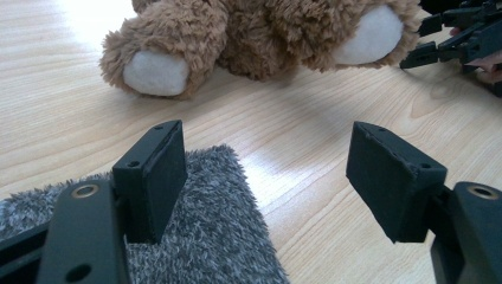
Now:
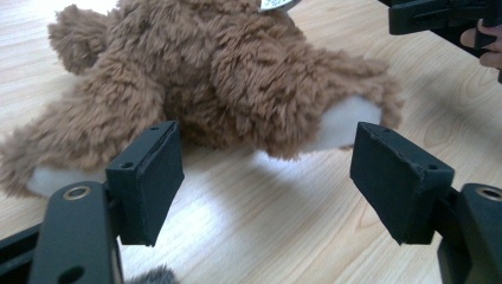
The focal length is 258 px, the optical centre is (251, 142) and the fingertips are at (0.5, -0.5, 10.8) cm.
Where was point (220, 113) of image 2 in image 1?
[268, 39]
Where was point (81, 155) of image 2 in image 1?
[173, 42]
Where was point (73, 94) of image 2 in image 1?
[166, 1]
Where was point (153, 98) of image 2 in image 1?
[222, 15]
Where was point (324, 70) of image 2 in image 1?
out of view
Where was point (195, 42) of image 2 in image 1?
out of view
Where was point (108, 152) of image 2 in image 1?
[192, 44]
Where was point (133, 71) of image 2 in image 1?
out of view
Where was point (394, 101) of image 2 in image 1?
[413, 19]
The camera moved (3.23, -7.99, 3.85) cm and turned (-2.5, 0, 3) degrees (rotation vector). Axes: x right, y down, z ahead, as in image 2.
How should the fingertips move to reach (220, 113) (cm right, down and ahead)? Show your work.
Match in image 1: (268, 39)
Lens distortion: small
With the camera's turn undone = (268, 39) rotated by (2.5, 0, -3) degrees = (263, 25)
Parallax in y = 25 - 113 = -88 px
Pixels from centre = 25 - 142 = -117 px
Depth = (focal length · move down - pixels from centre · move ahead) / parallax = (258 · (-7.99) - (-117) · 3.85) / (-88) = (-2061.42 - (-450.45)) / (-88) = -1610.97 / (-88) = 18.3 cm
Right of the camera = (x - centre x) · depth / focal length = (220 - 251) · 18.3 / 258 = -2.2 cm
Down from the camera = (y - centre y) · depth / focal length = (113 - 142) · 18.3 / 258 = -2.1 cm
Offset = (right, down, depth) - fingertips = (-2.2, -2.1, 18.3) - (0.5, -0.5, 10.8) = (-2.7, -1.6, 7.5) cm
Between the fingers? no
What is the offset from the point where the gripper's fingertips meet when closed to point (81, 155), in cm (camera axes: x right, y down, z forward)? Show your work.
Match in image 1: (173, 42)
Lens distortion: small
With the camera's turn undone = (173, 42) rotated by (2.5, 0, -3) degrees = (166, 33)
Parallax in y = 33 - 155 = -122 px
Pixels from centre = 33 - 142 = -109 px
Depth = (focal length · move down - pixels from centre · move ahead) / parallax = (258 · (-7.99) - (-109) · 3.85) / (-122) = (-2061.42 - (-419.65)) / (-122) = -1641.77 / (-122) = 13.5 cm
Right of the camera = (x - centre x) · depth / focal length = (81 - 251) · 13.5 / 258 = -8.9 cm
Down from the camera = (y - centre y) · depth / focal length = (155 - 142) · 13.5 / 258 = 0.7 cm
Offset = (right, down, depth) - fingertips = (-8.9, 0.7, 13.5) - (0.5, -0.5, 10.8) = (-9.4, 1.2, 2.7) cm
Between the fingers? no
